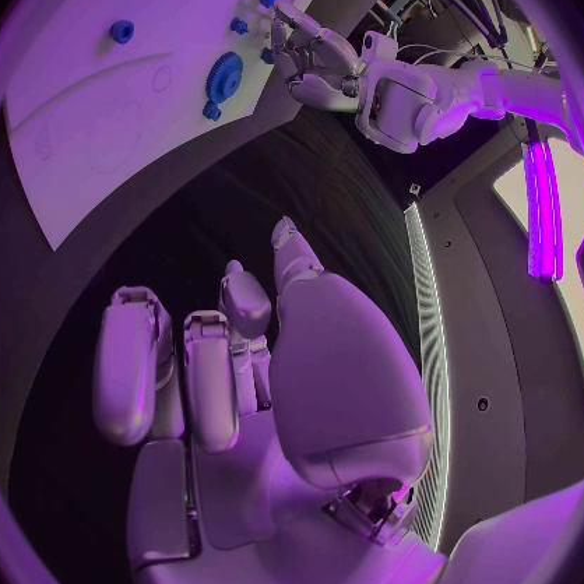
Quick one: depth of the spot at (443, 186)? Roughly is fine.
2.0m

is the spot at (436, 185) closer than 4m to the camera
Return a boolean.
true

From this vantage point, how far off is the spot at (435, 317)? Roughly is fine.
1.4m

